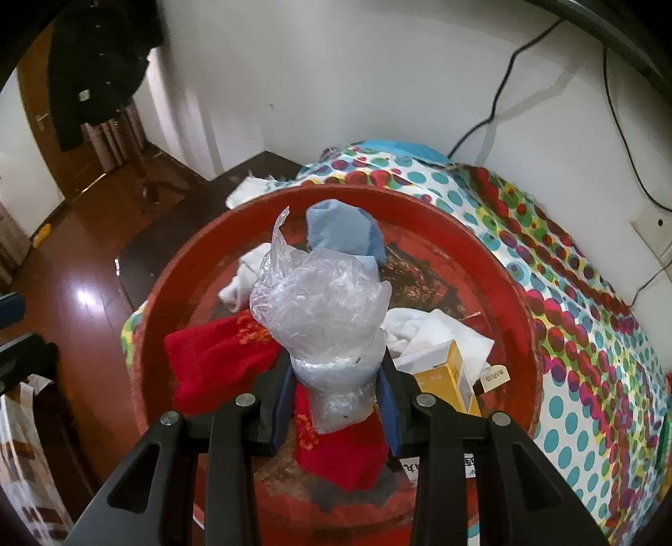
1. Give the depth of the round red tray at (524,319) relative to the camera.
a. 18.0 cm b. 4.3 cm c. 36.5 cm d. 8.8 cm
a
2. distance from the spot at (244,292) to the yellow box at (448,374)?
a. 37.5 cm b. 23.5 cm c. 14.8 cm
c
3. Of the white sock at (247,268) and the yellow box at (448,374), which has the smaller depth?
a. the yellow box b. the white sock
a
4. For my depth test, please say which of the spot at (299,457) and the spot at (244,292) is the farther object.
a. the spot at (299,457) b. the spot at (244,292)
b
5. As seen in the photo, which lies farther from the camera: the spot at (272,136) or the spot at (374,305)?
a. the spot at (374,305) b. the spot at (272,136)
b
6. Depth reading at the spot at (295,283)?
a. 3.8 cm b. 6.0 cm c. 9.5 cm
c
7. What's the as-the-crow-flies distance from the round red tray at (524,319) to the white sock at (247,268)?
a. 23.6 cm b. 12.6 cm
a
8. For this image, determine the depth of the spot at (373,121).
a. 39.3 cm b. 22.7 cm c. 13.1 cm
a
